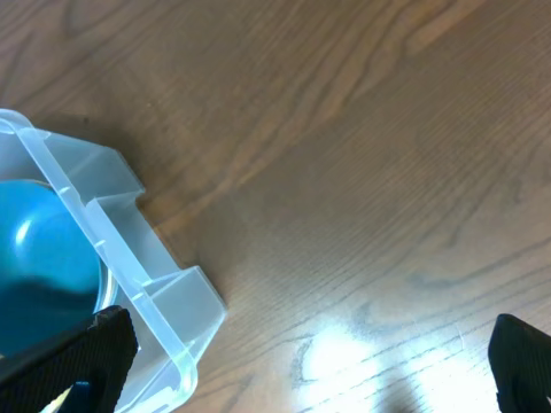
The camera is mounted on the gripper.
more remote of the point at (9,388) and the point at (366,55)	point at (366,55)
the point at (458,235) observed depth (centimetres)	36
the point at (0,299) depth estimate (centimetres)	41
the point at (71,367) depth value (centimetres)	8
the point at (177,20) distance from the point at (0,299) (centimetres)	35
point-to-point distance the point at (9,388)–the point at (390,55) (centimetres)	38
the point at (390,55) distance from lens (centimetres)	36
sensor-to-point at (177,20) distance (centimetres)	41
